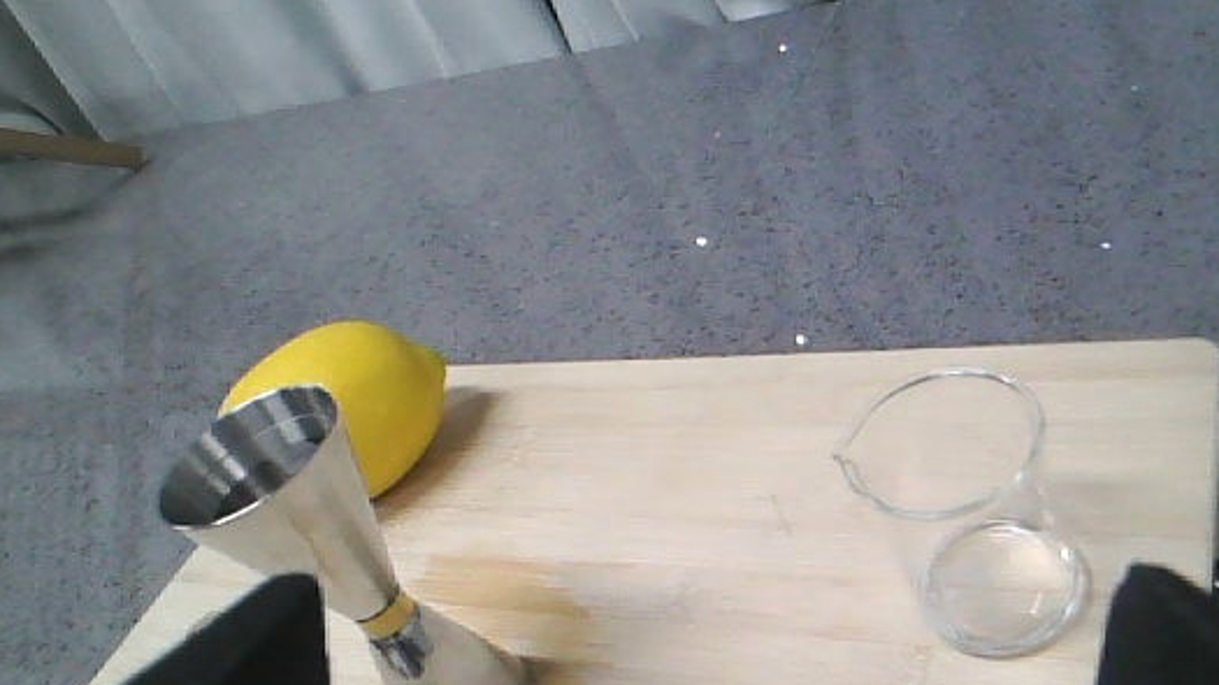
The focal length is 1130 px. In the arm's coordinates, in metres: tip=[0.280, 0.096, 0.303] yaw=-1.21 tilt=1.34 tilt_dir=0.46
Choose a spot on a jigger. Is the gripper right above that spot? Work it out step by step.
Jigger: pixel (265, 491)
Spot straight below the gripper: below the picture
Error right in the picture ≈ -0.147 m
Error up in the picture ≈ 0.140 m
Picture right, in the arm's axes = (cos(yaw), sin(yaw)) = (cos(-1.21), sin(-1.21)) = (0.353, -0.936)
Picture up, in the arm's axes = (-sin(yaw), cos(yaw)) = (0.936, 0.353)
Move = error right · picture right + error up · picture up = -0.147 · (0.353, -0.936) + 0.140 · (0.936, 0.353) = (0.079, 0.187) m
Goal = tip + move = (0.280, 0.096) + (0.079, 0.187) = (0.359, 0.283) m
Distance to move = √(0.079² + 0.187²) = 0.203 m
Lined up (within 0.02 m)? 0.203 ≥ 0.02, so no
